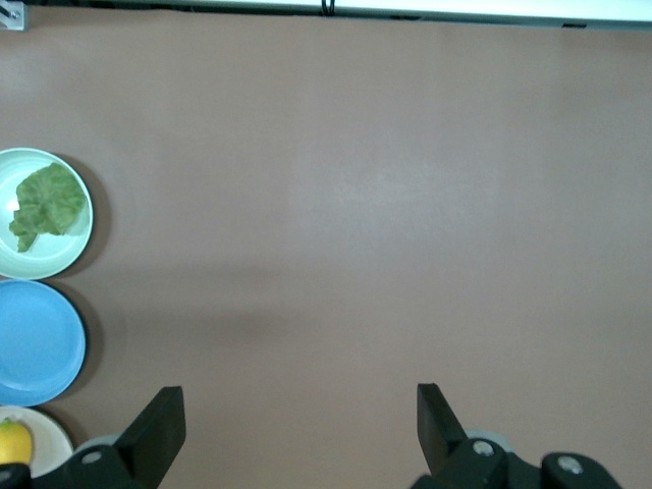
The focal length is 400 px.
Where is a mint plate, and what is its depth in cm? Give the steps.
Pixel: (68, 255)
Opposite edges: (46, 152), (46, 277)
Size in the image = 277 − 152 = 125 px
Real size ≈ 19.1 cm
Depth = focal length × real size / size in the image = 400 × 19.1 / 125 = 61.1 cm
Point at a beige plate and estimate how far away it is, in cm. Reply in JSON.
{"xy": [46, 438], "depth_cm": 62.3}
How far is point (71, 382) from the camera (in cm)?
63.0
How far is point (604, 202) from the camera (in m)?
0.634
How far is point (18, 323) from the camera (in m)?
0.619
